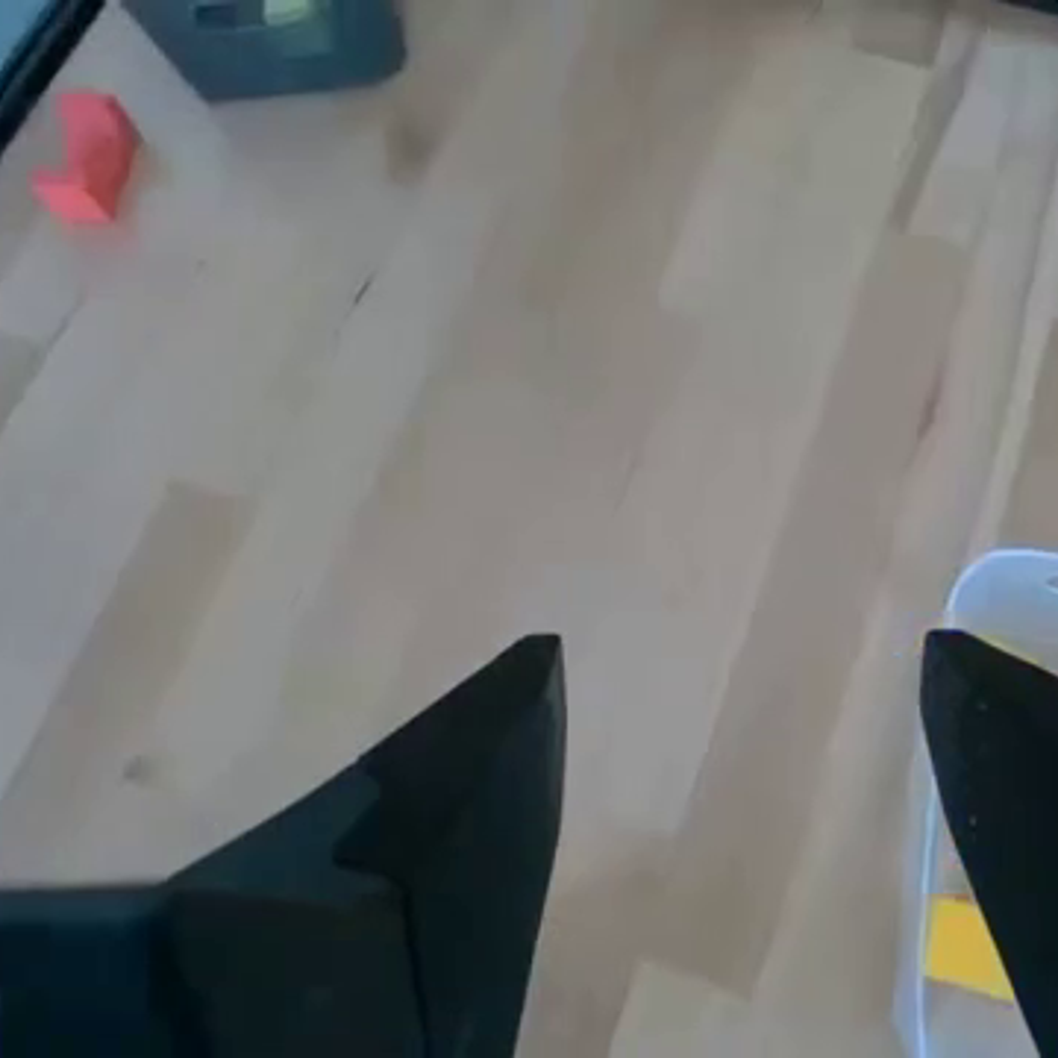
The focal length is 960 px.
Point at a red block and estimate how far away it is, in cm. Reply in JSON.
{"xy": [83, 189], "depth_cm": 48.1}
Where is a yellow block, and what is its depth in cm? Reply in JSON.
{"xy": [959, 953], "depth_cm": 36.5}
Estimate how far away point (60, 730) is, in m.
0.418
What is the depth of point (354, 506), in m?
0.448
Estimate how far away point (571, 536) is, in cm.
44.0
